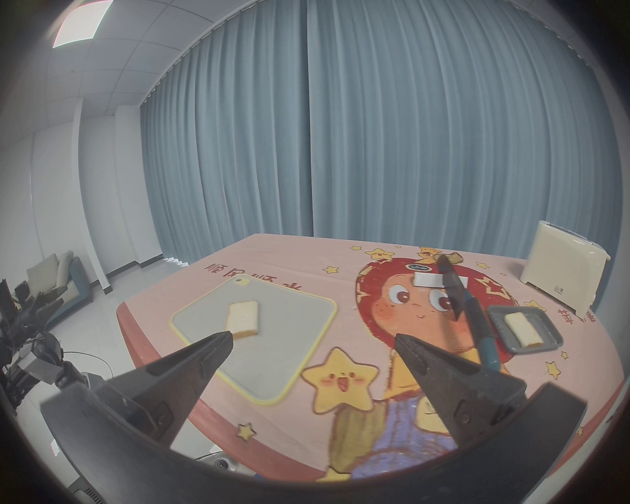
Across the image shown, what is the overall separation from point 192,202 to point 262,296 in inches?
76.54

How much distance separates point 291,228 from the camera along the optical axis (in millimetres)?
1250

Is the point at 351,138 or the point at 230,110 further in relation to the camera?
the point at 230,110

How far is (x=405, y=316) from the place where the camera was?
0.24 metres

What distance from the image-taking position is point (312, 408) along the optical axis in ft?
0.44

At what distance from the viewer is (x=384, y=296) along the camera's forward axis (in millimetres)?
295

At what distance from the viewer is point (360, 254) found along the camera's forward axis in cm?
47.6

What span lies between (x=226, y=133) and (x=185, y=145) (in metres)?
0.67

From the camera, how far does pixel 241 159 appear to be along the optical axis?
3.984ft

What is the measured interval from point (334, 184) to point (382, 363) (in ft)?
3.34

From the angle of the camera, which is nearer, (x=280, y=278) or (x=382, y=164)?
(x=280, y=278)

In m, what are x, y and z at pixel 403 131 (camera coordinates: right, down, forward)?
(0.488, -0.665, 0.753)

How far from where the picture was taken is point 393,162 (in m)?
0.84

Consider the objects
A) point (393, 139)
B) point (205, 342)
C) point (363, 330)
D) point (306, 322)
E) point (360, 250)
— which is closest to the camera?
point (205, 342)

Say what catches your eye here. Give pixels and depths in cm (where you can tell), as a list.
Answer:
- teal handle (466, 305): 17.4 cm
- grey tray (499, 315)

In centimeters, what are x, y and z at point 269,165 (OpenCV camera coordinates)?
(-32.2, -62.8, 113.3)

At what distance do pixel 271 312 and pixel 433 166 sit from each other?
1036 millimetres

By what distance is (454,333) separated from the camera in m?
0.19
